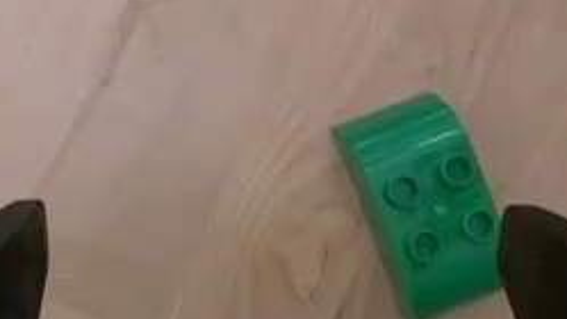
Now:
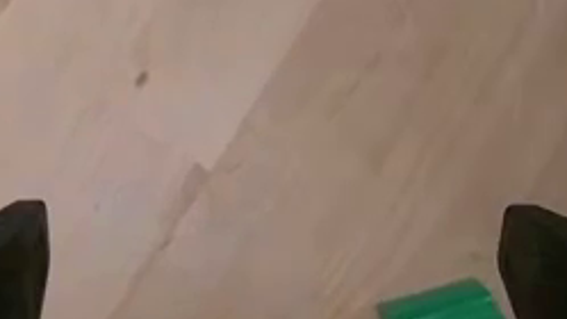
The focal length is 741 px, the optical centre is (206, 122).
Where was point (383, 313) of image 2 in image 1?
[339, 135]
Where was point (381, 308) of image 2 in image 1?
[336, 131]
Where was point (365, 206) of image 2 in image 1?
[315, 26]
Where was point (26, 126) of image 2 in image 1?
out of view
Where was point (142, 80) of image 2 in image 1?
out of view
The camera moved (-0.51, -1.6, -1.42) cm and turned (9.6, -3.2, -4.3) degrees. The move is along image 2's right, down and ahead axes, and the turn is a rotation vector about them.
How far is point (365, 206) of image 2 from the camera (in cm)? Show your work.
Same point in image 1: (315, 26)
Lens distortion: small
Without the rotation = (315, 26) rotated by (-9.6, 3.2, 4.3) degrees = (359, 160)
Parallax in y = 160 - 206 = -46 px
Pixels from centre = 160 - 122 = 38 px
Depth = (focal length * move down - pixels from centre * move ahead) / parallax = (741 * (-1.6) - 38 * (-1.42)) / (-46) = (-1185.6 - (-53.96)) / (-46) = -1131.64 / (-46) = 24.6 cm
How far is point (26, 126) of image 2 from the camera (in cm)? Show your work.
Same point in image 1: out of view, so can't triangulate
Estimated depth: about 25.3 cm
